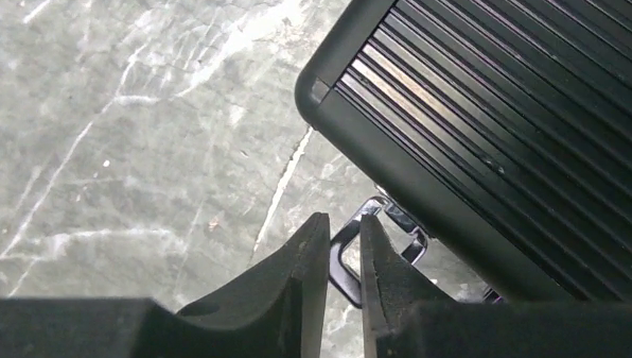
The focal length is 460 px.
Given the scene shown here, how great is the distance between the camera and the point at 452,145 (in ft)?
0.397

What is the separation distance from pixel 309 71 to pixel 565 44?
0.071 metres

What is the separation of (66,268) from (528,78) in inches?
10.68

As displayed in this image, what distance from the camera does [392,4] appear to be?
0.406 feet

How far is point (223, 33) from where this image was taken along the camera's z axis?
224 mm

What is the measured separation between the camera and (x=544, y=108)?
0.363 feet

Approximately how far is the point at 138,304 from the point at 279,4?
196 mm

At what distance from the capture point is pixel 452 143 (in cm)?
12.1

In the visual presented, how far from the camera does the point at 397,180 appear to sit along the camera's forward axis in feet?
0.419

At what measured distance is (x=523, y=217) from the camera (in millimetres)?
113

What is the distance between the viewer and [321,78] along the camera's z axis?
0.444ft

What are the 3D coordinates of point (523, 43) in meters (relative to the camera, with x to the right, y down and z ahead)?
(0.053, -0.035, 0.112)

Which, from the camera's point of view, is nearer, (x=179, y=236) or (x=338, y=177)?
(x=338, y=177)

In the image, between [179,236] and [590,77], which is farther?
[179,236]

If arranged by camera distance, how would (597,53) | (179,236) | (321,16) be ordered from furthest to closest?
(179,236) > (321,16) > (597,53)

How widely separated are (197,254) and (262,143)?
0.067 m

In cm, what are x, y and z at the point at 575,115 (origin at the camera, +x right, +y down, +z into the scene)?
(6.4, -1.6, 10.8)

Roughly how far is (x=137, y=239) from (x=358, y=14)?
0.600ft

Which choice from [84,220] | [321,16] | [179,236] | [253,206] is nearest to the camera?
[321,16]

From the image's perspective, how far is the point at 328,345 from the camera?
212mm

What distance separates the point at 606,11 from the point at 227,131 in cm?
16.8

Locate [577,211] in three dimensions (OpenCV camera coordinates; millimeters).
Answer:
(65, 8, 108)

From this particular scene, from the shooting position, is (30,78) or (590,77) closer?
(590,77)
